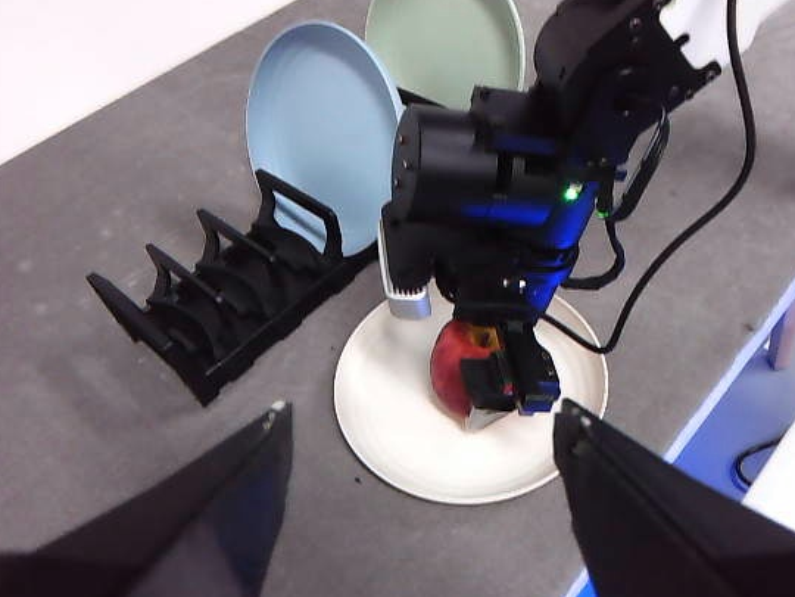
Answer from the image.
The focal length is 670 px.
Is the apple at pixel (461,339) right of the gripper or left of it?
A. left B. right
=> B.
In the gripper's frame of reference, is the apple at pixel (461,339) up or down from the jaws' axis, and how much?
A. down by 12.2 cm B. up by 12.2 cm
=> A.
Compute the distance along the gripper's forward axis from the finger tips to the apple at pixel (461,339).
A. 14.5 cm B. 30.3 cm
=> B.
